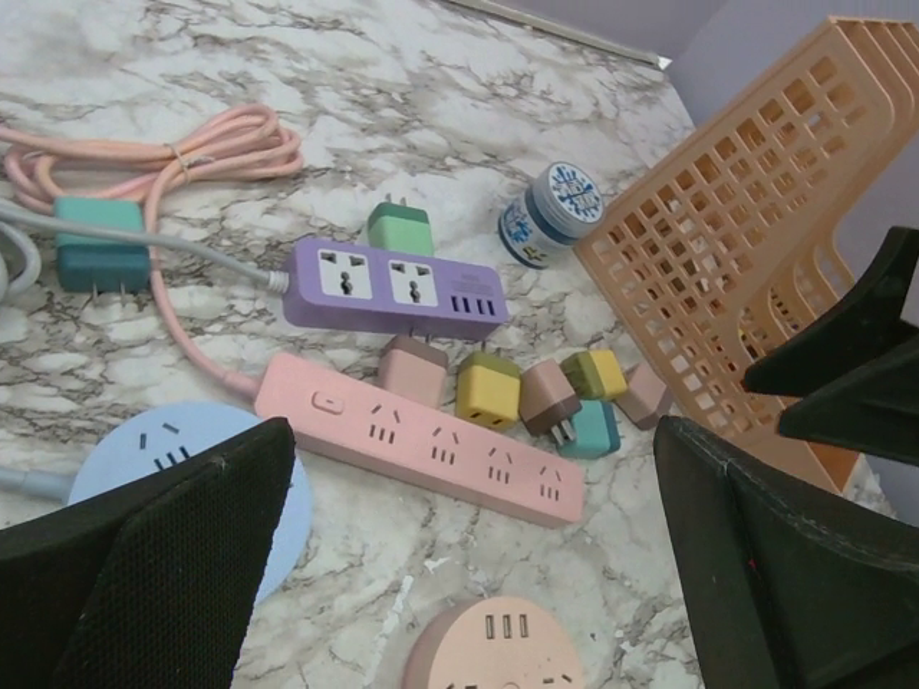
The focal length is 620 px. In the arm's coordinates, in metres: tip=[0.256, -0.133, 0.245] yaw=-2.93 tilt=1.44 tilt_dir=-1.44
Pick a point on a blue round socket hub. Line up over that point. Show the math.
Blue round socket hub: at (170, 431)
Spot straight below the gripper: (229, 587)
Error right in the picture ≈ -0.049 m
Error up in the picture ≈ 0.063 m
Picture right, in the arm's axes = (cos(yaw), sin(yaw)) = (cos(-2.93), sin(-2.93)) = (-0.978, -0.210)
Picture up, in the arm's axes = (-sin(yaw), cos(yaw)) = (0.210, -0.978)
Move = error right × picture right + error up × picture up = -0.049 × (-0.978, -0.210) + 0.063 × (0.210, -0.978) = (0.061, -0.051) m
Goal = tip + move = (0.256, -0.133) + (0.061, -0.051) = (0.317, -0.184) m
Length of the move = √(0.061² + (-0.051)²) = 0.080 m
Lined up already (within 0.02 m)? 0.080 ≥ 0.02, so no
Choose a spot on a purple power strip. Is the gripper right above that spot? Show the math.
Purple power strip: at (365, 290)
Spot straight below the gripper: (229, 587)
Error right in the picture ≈ 0.038 m
Error up in the picture ≈ 0.182 m
Picture right, in the arm's axes = (cos(yaw), sin(yaw)) = (cos(-2.93), sin(-2.93)) = (-0.978, -0.210)
Picture up, in the arm's axes = (-sin(yaw), cos(yaw)) = (0.210, -0.978)
Move = error right × picture right + error up × picture up = 0.038 × (-0.978, -0.210) + 0.182 × (0.210, -0.978) = (0.001, -0.186) m
Goal = tip + move = (0.256, -0.133) + (0.001, -0.186) = (0.257, -0.319) m
Length of the move = √(0.001² + (-0.186)²) = 0.186 m
Lined up (within 0.02 m)? 0.186 ≥ 0.02, so no
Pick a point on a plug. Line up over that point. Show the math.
Plug: at (411, 359)
Spot straight below the gripper: (229, 587)
Error right in the picture ≈ 0.077 m
Error up in the picture ≈ 0.145 m
Picture right, in the arm's axes = (cos(yaw), sin(yaw)) = (cos(-2.93), sin(-2.93)) = (-0.978, -0.210)
Picture up, in the arm's axes = (-sin(yaw), cos(yaw)) = (0.210, -0.978)
Move = error right × picture right + error up × picture up = 0.077 × (-0.978, -0.210) + 0.145 × (0.210, -0.978) = (-0.045, -0.158) m
Goal = tip + move = (0.256, -0.133) + (-0.045, -0.158) = (0.211, -0.291) m
Length of the move = √((-0.045)² + (-0.158)²) = 0.164 m
Lined up already (within 0.02 m)? 0.164 ≥ 0.02, so no
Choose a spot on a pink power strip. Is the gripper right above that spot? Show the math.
Pink power strip: at (356, 424)
Spot straight below the gripper: (229, 587)
Error right in the picture ≈ 0.045 m
Error up in the picture ≈ 0.091 m
Picture right, in the arm's axes = (cos(yaw), sin(yaw)) = (cos(-2.93), sin(-2.93)) = (-0.978, -0.210)
Picture up, in the arm's axes = (-sin(yaw), cos(yaw)) = (0.210, -0.978)
Move = error right × picture right + error up × picture up = 0.045 × (-0.978, -0.210) + 0.091 × (0.210, -0.978) = (-0.025, -0.098) m
Goal = tip + move = (0.256, -0.133) + (-0.025, -0.098) = (0.231, -0.231) m
Length of the move = √((-0.025)² + (-0.098)²) = 0.101 m
Lined up (within 0.02 m)? 0.101 ≥ 0.02, so no
